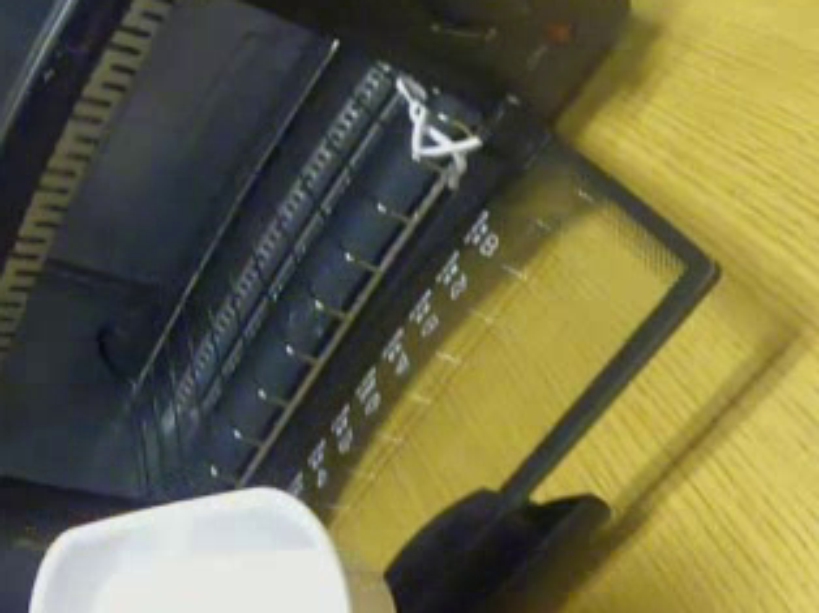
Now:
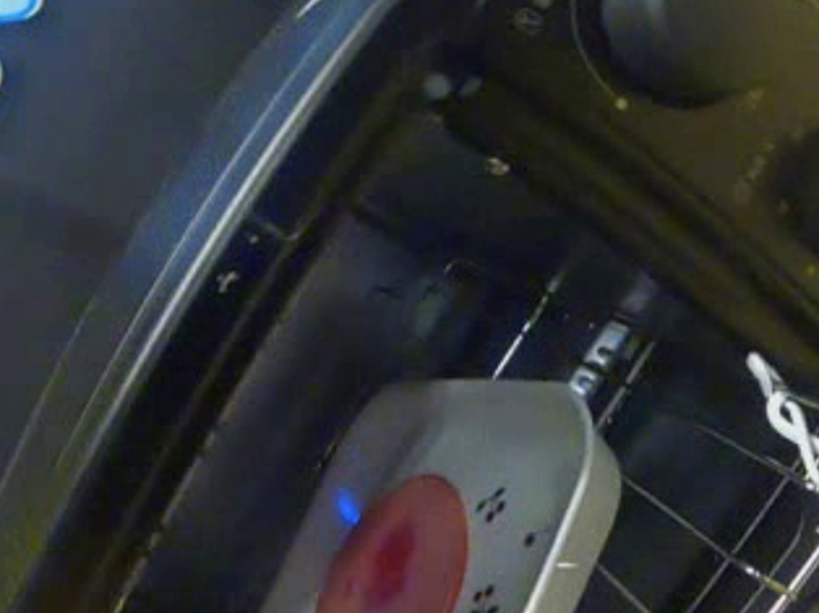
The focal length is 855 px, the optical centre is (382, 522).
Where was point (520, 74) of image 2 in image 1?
out of view
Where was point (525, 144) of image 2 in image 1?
out of view
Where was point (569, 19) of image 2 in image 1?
out of view
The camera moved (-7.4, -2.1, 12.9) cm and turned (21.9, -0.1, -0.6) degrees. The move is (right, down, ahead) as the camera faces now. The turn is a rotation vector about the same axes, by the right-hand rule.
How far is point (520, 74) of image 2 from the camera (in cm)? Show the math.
Match in image 1: out of view, so can't triangulate
Depth by eye ≈ 12.7 cm
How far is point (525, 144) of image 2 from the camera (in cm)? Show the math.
Match in image 1: out of view, so can't triangulate
Depth by eye ≈ 13.9 cm
